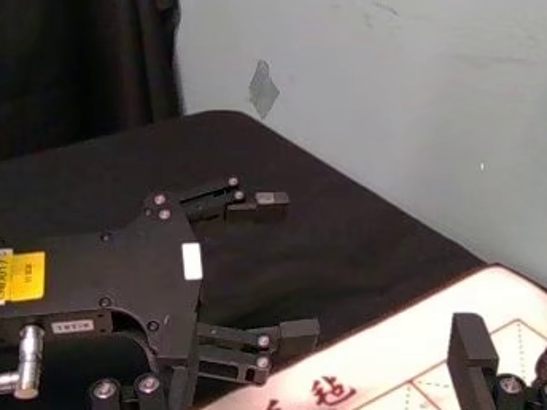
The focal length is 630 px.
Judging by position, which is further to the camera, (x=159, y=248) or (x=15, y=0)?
(x=15, y=0)

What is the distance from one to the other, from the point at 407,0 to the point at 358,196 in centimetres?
18.8

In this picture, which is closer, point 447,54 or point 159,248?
point 159,248

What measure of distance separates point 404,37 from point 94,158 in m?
0.371

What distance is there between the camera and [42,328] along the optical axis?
279 mm

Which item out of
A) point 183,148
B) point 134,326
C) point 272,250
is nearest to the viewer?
point 134,326

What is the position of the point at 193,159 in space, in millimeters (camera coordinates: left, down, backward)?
(85, -50, -674)

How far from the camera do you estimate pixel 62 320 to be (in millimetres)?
278

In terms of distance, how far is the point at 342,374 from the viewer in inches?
15.90

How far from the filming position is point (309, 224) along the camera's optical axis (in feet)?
1.811

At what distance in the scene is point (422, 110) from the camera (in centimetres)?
50.9

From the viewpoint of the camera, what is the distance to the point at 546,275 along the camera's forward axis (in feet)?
1.497

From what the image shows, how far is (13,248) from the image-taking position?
0.292 m

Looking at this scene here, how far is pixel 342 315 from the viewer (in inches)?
17.69

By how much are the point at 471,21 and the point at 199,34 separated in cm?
46.2

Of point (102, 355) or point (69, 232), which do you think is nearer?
point (102, 355)

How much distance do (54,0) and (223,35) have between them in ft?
0.801

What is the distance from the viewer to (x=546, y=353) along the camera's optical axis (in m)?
0.312

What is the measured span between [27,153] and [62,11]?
0.202 m

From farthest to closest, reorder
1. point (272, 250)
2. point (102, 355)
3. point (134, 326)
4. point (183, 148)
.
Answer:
point (183, 148) > point (272, 250) > point (102, 355) > point (134, 326)

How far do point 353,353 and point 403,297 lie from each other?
6.6 centimetres

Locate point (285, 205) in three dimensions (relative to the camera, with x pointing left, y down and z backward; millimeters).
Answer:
(-6, 0, -329)

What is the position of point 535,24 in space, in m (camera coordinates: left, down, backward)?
(-0.171, -0.118, -0.392)
